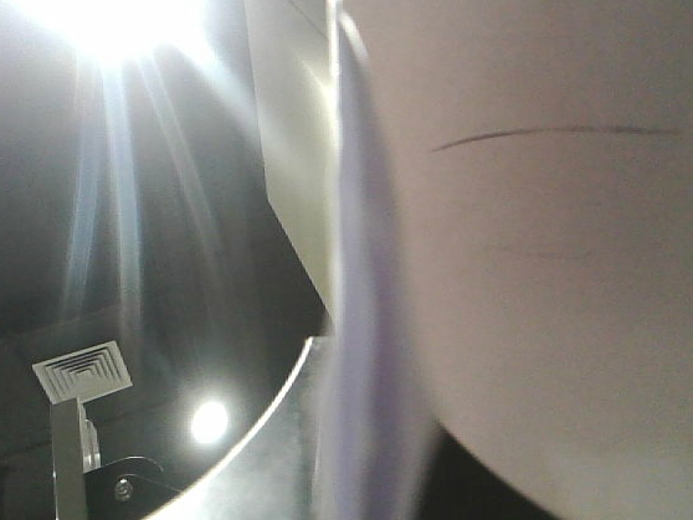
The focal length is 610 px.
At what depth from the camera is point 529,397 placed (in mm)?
99

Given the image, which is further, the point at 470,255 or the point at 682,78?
the point at 470,255

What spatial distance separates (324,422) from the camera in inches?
3.37

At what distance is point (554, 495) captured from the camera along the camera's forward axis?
106 mm

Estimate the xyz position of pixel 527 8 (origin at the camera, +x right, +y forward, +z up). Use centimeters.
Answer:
(2.4, 8.0, 3.3)

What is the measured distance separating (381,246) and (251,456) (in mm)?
65

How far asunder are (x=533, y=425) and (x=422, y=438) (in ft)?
0.086

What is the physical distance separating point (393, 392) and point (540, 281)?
0.028 metres

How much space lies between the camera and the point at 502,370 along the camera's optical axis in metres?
0.102

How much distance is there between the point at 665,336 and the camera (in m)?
0.082

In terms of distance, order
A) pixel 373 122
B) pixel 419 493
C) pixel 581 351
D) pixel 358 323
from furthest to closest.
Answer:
pixel 358 323 → pixel 373 122 → pixel 581 351 → pixel 419 493

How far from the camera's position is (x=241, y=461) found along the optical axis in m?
0.076

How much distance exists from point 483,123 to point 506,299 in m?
0.028

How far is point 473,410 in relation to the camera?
107 millimetres

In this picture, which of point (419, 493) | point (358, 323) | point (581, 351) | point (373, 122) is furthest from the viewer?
point (358, 323)

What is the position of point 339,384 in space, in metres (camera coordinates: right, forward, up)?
(-0.001, 0.101, -0.020)

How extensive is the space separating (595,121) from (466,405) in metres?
0.053

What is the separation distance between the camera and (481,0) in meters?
0.085

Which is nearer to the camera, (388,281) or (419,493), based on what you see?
(419,493)

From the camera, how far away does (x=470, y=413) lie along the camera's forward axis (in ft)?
0.351

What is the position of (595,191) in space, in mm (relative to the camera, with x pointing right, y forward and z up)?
(33, 80, 9)

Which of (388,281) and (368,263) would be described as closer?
(388,281)

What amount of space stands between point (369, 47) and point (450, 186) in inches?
1.17
